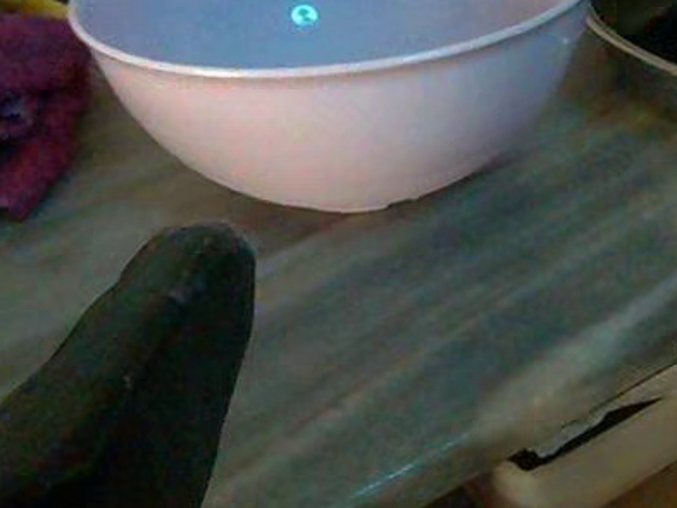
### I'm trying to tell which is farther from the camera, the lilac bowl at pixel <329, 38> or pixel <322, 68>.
lilac bowl at pixel <329, 38>

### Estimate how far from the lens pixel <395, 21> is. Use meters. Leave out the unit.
0.24

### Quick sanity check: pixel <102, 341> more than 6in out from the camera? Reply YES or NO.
NO

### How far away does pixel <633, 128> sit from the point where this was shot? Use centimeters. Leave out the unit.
22

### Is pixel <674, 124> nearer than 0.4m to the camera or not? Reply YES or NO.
YES

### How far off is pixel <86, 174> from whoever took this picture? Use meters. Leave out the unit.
0.25

